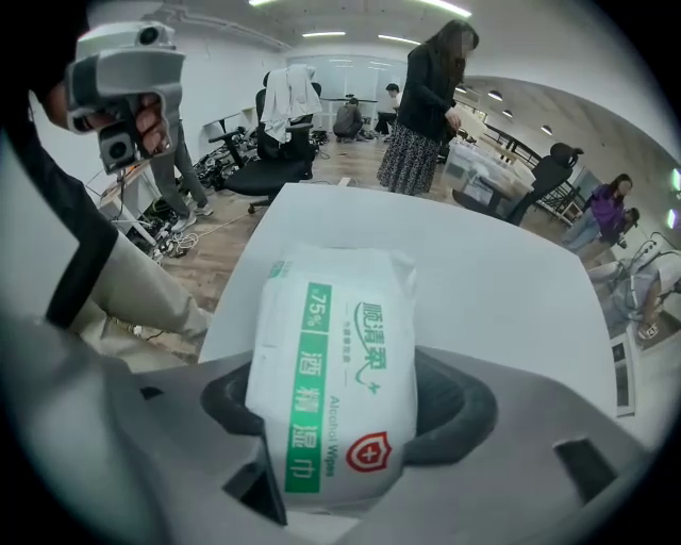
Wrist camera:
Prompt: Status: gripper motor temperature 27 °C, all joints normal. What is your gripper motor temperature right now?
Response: 27 °C

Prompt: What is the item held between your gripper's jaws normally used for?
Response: It is normally used for cleaning and disinfecting hands or surfaces.

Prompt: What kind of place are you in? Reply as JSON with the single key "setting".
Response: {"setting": "indoor office or workshop"}

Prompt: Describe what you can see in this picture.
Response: A gripper holds a white and green packet of alcohol wipes over a white table, with several people, office chairs and piles of cables in the room behind.

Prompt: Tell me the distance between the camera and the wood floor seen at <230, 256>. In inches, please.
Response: 42.8

